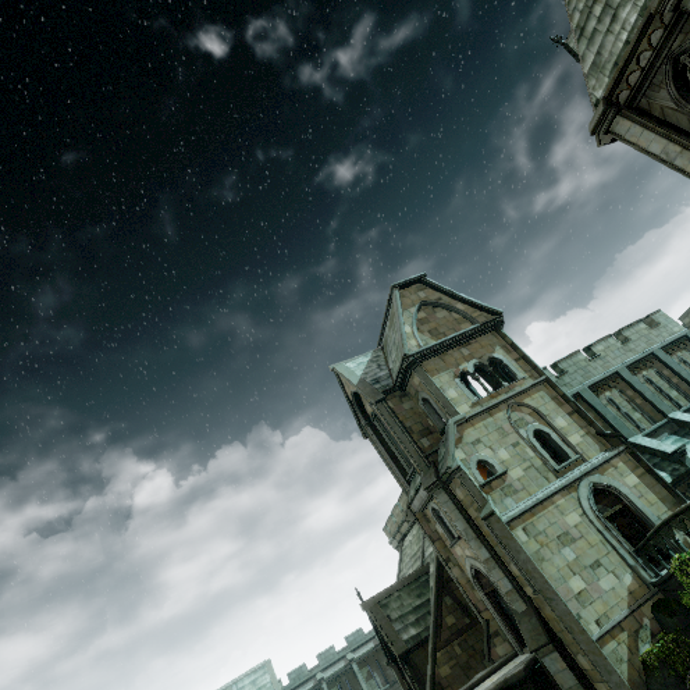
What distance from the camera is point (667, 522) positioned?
644 inches

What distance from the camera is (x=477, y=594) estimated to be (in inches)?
868

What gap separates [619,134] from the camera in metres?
15.5

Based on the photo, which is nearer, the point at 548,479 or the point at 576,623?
the point at 576,623

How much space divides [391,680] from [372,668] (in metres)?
2.24

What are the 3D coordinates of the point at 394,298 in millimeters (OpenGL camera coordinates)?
(2733, 2625, -25859)

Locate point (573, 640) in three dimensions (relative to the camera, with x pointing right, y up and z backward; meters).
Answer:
(8.66, -11.31, -17.48)

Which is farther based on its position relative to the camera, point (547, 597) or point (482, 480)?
point (482, 480)

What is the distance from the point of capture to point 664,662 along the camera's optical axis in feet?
50.5

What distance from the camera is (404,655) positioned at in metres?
24.3

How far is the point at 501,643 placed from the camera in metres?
21.1

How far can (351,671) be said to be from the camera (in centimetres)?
4665

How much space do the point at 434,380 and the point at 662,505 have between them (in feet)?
34.8

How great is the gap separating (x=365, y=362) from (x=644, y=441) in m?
15.1

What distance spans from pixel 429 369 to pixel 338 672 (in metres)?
40.8

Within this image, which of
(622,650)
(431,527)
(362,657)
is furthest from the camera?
(362,657)

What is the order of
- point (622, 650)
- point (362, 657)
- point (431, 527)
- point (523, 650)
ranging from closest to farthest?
point (622, 650) → point (523, 650) → point (431, 527) → point (362, 657)

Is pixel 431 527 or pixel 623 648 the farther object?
pixel 431 527

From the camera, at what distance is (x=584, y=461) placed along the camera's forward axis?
68.7 feet

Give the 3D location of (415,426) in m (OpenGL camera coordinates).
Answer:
(3.65, -4.37, -23.95)

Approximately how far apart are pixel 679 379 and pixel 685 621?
15911 millimetres

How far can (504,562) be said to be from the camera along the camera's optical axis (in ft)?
65.1

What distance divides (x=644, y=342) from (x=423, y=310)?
569 inches
